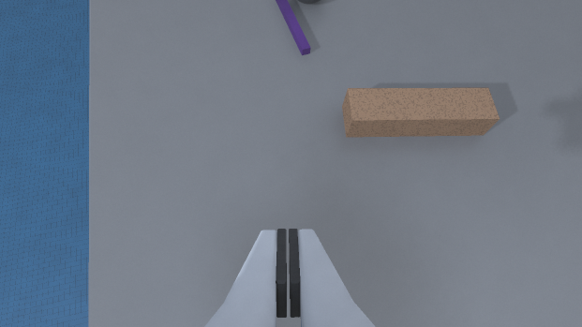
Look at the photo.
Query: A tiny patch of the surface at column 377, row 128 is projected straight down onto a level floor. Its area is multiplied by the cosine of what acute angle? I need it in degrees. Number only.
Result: 90
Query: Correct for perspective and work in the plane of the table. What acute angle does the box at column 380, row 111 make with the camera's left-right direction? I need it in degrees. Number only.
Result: 3
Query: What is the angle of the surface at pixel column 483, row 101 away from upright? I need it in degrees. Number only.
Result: 90
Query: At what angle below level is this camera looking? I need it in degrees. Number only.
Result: 65
